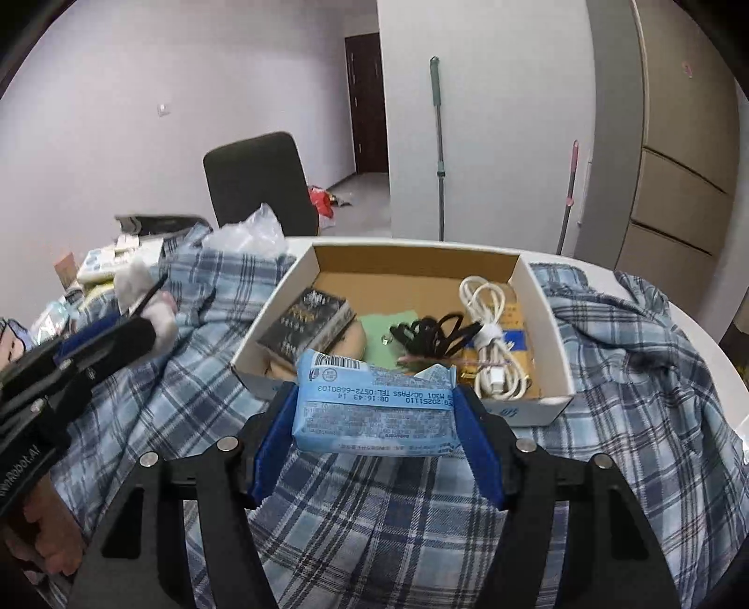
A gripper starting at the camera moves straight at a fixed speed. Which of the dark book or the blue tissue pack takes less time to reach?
The blue tissue pack.
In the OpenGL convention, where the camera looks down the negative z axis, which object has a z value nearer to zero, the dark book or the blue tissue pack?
The blue tissue pack.
